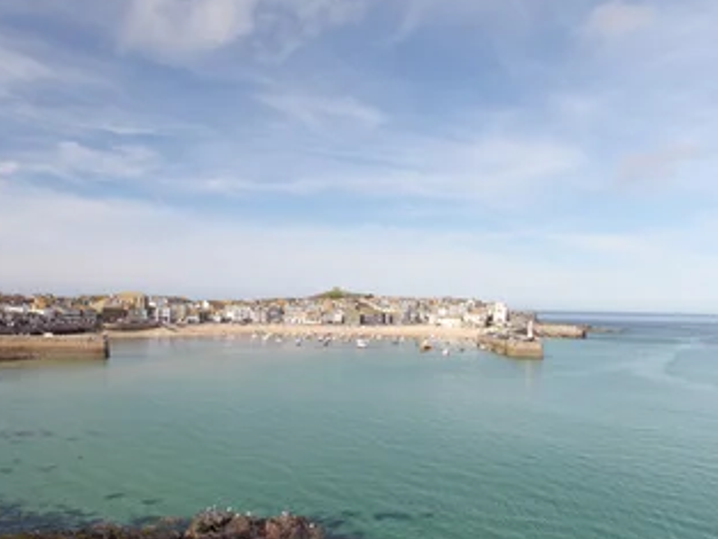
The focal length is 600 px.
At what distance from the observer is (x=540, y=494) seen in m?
21.8

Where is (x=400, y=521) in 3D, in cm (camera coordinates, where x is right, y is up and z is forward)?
(149, -833, 1941)

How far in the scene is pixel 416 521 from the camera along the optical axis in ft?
63.5

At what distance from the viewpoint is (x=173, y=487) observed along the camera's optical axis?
23403mm

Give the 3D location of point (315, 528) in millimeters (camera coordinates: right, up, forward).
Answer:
(-1057, -7219, 16723)

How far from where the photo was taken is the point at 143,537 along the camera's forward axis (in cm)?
1427

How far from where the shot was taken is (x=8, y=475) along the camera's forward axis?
2540cm

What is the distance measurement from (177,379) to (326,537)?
4018 cm

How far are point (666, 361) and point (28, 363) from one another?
73.5 m

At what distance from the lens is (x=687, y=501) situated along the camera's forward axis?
20.3 meters

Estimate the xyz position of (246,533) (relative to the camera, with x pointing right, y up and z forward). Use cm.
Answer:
(-274, -688, 1593)

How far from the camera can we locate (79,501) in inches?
869

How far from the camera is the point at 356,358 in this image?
256ft

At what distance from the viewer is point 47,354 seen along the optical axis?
72.9 meters
